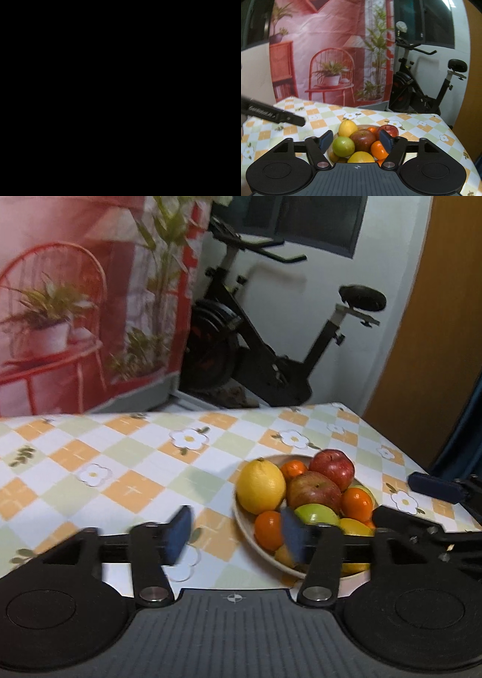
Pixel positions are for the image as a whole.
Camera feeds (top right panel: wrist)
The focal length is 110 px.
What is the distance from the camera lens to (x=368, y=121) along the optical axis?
420mm

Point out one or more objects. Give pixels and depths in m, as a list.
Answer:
- yellow citrus (361, 157): 0.193 m

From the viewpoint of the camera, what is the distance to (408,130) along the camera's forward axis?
0.356 m

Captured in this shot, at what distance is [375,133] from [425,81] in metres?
1.291

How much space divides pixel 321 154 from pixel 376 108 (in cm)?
127.1

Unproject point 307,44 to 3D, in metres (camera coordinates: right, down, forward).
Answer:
(-0.384, -0.477, 0.725)

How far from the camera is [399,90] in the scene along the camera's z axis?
1.276 metres

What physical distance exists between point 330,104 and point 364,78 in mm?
416

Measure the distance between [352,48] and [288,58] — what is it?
548mm

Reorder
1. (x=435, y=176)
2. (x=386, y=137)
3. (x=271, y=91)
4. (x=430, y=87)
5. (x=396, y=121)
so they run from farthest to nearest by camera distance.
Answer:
(x=430, y=87)
(x=271, y=91)
(x=396, y=121)
(x=386, y=137)
(x=435, y=176)

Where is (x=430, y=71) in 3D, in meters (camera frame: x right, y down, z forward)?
(0.897, -0.407, 1.105)

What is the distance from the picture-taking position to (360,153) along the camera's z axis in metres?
0.203

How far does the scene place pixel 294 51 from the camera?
2.284ft

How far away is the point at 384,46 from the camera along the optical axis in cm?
105.0

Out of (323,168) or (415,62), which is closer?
(323,168)

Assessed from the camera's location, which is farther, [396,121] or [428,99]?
[428,99]

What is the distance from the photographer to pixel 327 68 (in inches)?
34.87

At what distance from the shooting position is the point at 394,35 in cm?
103.3
